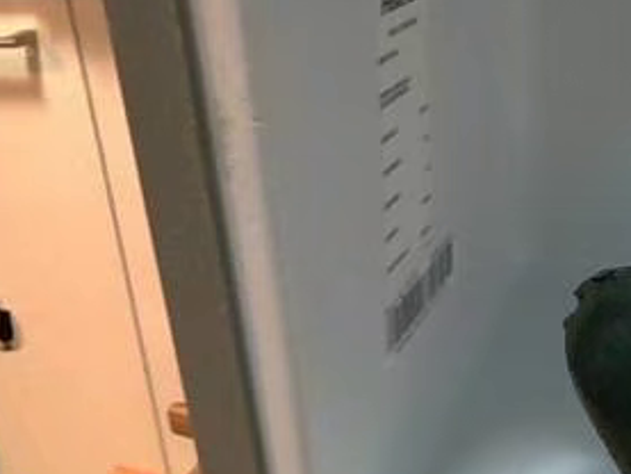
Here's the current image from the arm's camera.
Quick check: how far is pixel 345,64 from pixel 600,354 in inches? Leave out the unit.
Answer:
5.9
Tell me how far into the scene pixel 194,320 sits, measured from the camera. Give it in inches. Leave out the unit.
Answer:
9.0
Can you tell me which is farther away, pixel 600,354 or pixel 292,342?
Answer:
pixel 292,342
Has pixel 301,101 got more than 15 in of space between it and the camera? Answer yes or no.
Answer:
No.
